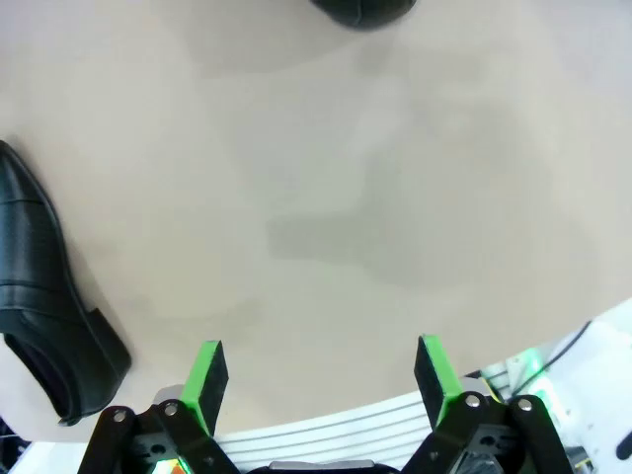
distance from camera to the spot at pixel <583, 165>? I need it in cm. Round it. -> 21cm
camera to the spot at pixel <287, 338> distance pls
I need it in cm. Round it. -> 29cm
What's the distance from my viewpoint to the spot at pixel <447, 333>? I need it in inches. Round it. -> 11in
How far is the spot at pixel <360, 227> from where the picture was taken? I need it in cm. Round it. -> 25cm
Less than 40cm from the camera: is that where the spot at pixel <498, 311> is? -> yep
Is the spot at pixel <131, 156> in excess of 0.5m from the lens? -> nope
